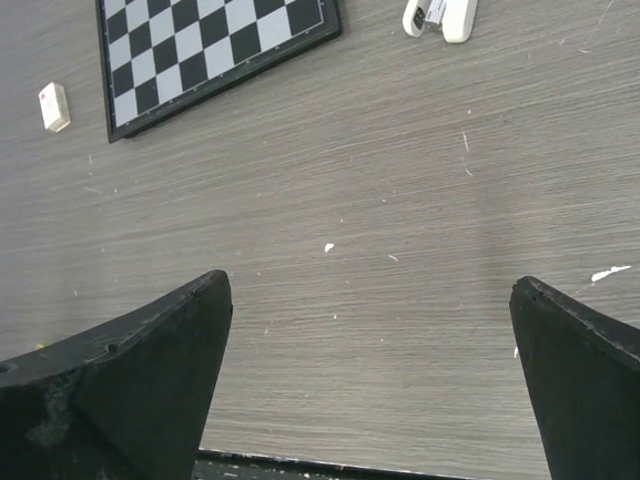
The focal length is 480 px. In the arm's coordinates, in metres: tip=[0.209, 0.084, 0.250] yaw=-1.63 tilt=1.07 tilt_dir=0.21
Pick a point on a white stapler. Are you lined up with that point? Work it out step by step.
White stapler: pixel (442, 3)
Going straight down, the gripper lands at: (510, 290)
Offset right in the picture ≈ -0.040 m
Offset up in the picture ≈ 0.230 m
Picture right, in the arm's axes = (cos(yaw), sin(yaw)) = (cos(-1.63), sin(-1.63)) = (-0.059, -0.998)
Picture up, in the arm's axes = (-sin(yaw), cos(yaw)) = (0.998, -0.059)
Move = offset right × picture right + offset up × picture up = -0.040 × (-0.059, -0.998) + 0.230 × (0.998, -0.059) = (0.232, 0.026) m
Target = tip + move = (0.209, 0.084) + (0.232, 0.026) = (0.441, 0.110) m
Length of the move = √(0.232² + 0.026²) = 0.233 m
Lined up (within 0.02 m)? 0.233 ≥ 0.02, so no
